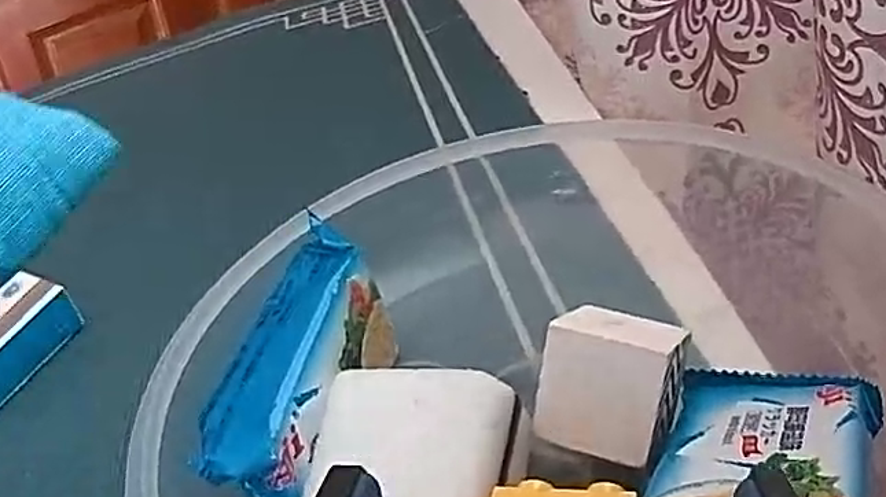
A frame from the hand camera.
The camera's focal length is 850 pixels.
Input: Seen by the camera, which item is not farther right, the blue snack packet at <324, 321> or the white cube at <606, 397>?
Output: the blue snack packet
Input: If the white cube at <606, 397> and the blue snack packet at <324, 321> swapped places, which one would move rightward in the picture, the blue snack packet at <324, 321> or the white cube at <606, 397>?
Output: the blue snack packet
